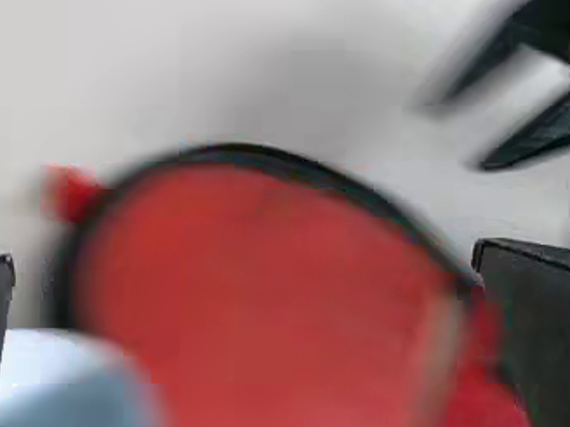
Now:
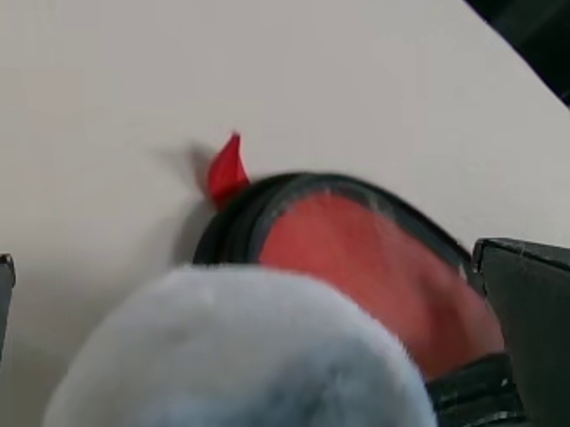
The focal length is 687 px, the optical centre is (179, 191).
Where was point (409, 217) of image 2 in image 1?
[278, 160]
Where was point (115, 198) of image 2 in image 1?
out of view
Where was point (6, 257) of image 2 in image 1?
on the gripper
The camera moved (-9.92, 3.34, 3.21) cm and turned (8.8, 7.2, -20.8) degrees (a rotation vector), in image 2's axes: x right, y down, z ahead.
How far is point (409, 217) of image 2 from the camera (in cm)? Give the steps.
Match in image 1: (278, 160)
Lens distortion: small
With the camera's turn undone = (278, 160) rotated by (-8.8, -7.2, 20.8) degrees = (179, 285)
Disparity in x = 179 − 409 = -230 px
Pixels from centre = 179 − 179 = 0 px
Depth = (focal length × move right − pixels from centre × move ahead) / disparity = (687 × (-9.92) − 0 × 3.21) / (-230) = (-6815.04 − 0) / (-230) = -6815.04 / (-230) = 29.6 cm
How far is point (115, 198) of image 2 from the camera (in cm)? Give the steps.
Match in image 1: out of view, so can't triangulate
Depth by eye ≈ 21.8 cm
